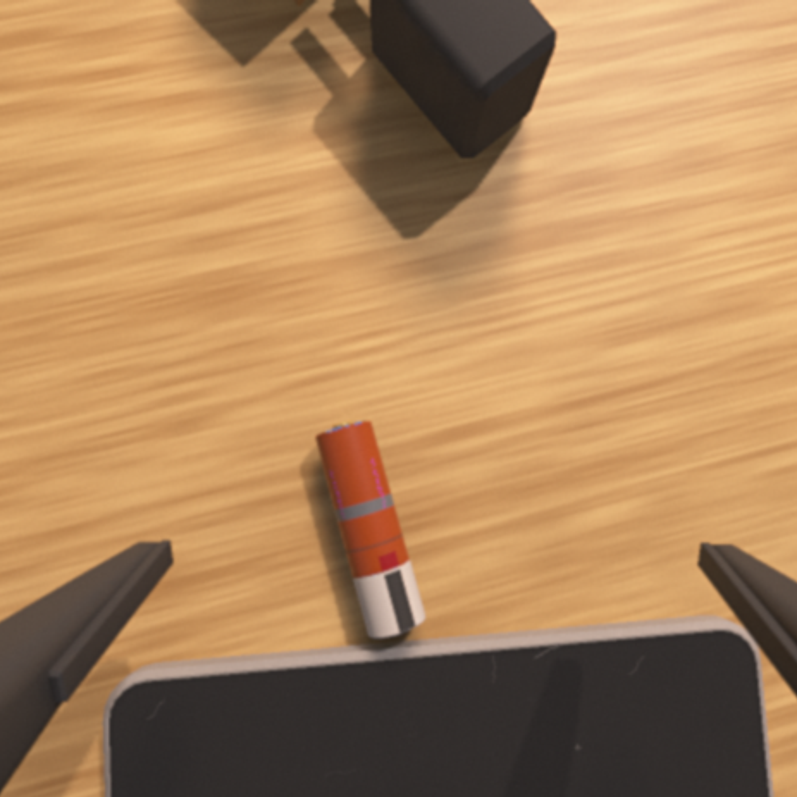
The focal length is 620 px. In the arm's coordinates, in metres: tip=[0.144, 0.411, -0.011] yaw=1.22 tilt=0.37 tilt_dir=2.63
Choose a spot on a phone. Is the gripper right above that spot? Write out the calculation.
Phone: pixel (451, 732)
Where the gripper would land: (425, 525)
Gap right in the image ~ 0.006 m
Gap up in the image ~ -0.049 m
Image right, in the arm's axes = (cos(yaw), sin(yaw)) = (cos(1.22), sin(1.22)) = (0.344, 0.939)
Image up, in the arm's axes = (-sin(yaw), cos(yaw)) = (-0.939, 0.344)
Move = gap right * image right + gap up * image up = 0.006 * (0.344, 0.939) + (-0.049) * (-0.939, 0.344) = (0.048, -0.011) m
New position = tip + move = (0.144, 0.411) + (0.048, -0.011) = (0.192, 0.400) m
Length of the move = sqrt(0.048**2 + (-0.011)**2) = 0.049 m
Lined up (within 0.02 m)? 0.049 >= 0.02, so no
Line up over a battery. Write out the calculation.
Battery: pixel (370, 529)
Where the gripper would land: (425, 525)
Gap right in the image ~ -0.014 m
Gap up in the image ~ 0.000 m
Image right, in the arm's axes = (cos(yaw), sin(yaw)) = (cos(1.22), sin(1.22)) = (0.344, 0.939)
Image up, in the arm's axes = (-sin(yaw), cos(yaw)) = (-0.939, 0.344)
Move = gap right * image right + gap up * image up = -0.014 * (0.344, 0.939) + 0.000 * (-0.939, 0.344) = (-0.005, -0.013) m
New position = tip + move = (0.144, 0.411) + (-0.005, -0.013) = (0.139, 0.398) m
Length of the move = sqrt((-0.005)**2 + (-0.013)**2) = 0.014 m
Lined up before the move (within 0.02 m)? 0.014 < 0.02, so yes
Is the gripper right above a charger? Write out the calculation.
Charger: pixel (465, 62)
Where the gripper would land: (425, 525)
Gap right in the image ~ 0.007 m
Gap up in the image ~ 0.101 m
Image right, in the arm's axes = (cos(yaw), sin(yaw)) = (cos(1.22), sin(1.22)) = (0.344, 0.939)
Image up, in the arm's axes = (-sin(yaw), cos(yaw)) = (-0.939, 0.344)
Move = gap right * image right + gap up * image up = 0.007 * (0.344, 0.939) + 0.101 * (-0.939, 0.344) = (-0.092, 0.041) m
New position = tip + move = (0.144, 0.411) + (-0.092, 0.041) = (0.052, 0.452) m
Length of the move = sqrt((-0.092)**2 + 0.041**2) = 0.101 m
Lined up (within 0.02 m)? 0.101 >= 0.02, so no
